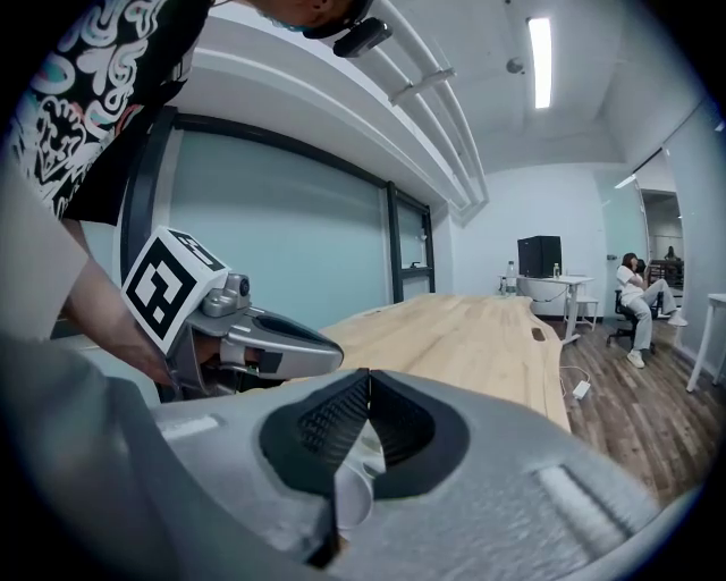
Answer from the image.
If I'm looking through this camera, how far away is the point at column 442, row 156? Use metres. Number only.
1.33

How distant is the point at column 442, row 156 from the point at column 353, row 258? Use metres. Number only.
1.32

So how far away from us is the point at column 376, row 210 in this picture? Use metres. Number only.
1.50

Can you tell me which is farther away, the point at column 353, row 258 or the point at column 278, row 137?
point at column 353, row 258

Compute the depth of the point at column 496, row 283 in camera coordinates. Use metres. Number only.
2.55

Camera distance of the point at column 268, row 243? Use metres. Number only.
0.85

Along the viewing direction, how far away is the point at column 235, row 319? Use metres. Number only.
0.12

